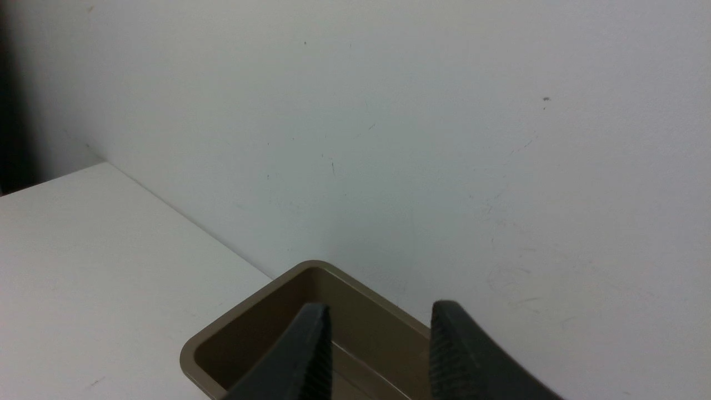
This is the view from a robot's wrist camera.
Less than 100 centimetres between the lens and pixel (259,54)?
Yes.
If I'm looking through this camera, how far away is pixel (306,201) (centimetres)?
66.4 centimetres.
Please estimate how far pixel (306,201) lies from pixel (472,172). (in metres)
0.245 metres.
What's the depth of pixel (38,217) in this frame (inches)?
31.1 inches.
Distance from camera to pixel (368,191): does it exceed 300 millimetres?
Yes.
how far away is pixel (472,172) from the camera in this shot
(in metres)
0.505 metres.
